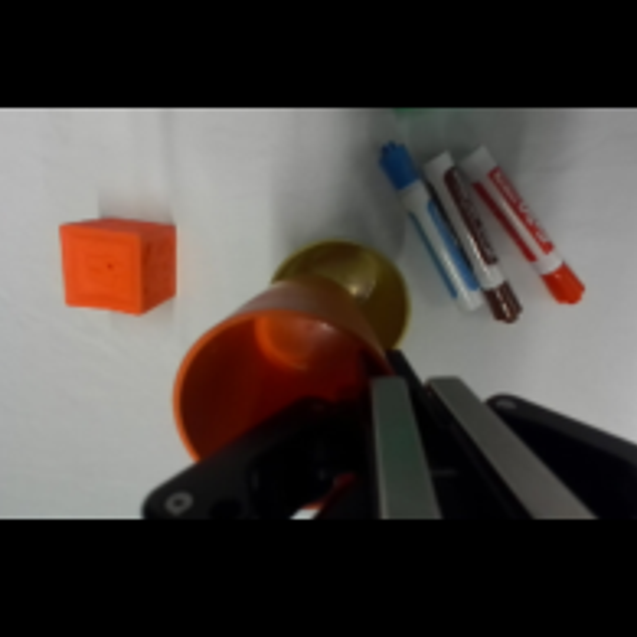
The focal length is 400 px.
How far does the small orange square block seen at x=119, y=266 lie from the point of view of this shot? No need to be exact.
~257mm
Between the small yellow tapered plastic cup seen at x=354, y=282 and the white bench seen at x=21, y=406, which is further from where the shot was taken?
The white bench
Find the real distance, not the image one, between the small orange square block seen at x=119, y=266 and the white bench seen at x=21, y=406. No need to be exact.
~216mm
